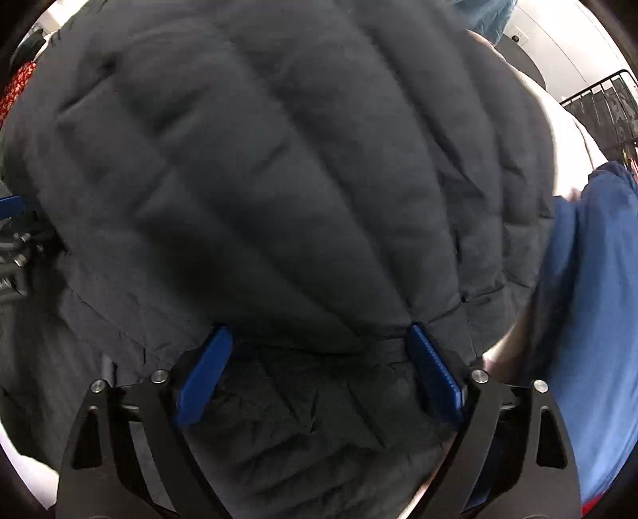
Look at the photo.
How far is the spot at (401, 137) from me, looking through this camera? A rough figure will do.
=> Looks like 7 cm.
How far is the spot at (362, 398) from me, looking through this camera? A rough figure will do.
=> Looks like 10 cm.
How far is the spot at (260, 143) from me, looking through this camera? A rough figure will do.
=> Looks like 7 cm.
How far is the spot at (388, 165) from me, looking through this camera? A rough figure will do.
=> Looks like 8 cm.
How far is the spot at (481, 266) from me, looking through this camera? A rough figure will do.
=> Looks like 10 cm.
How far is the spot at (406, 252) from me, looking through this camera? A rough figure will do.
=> Looks like 9 cm.
